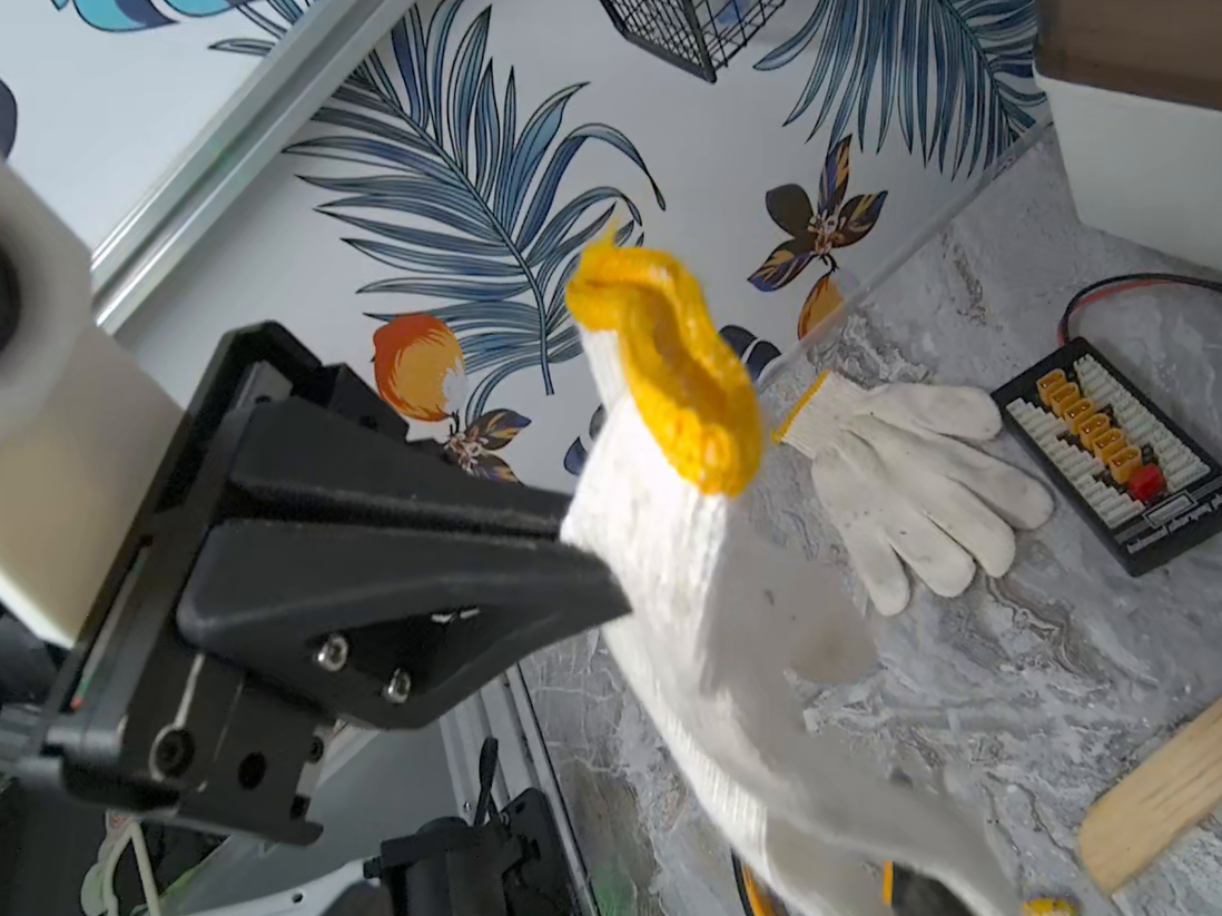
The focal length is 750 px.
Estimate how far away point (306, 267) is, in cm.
49.7
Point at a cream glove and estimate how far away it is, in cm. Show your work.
Location: (898, 479)
Opposite edges: (830, 522), (1000, 424)
Span in pixels = √((1000 - 830)² + (522 - 424)²) = 196 px
Physical span ≈ 12.9 cm
Depth = focal length · physical span / span in pixels = 750 · 12.9 / 196 = 49.4 cm
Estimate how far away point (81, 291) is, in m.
0.117
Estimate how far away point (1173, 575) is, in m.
0.413
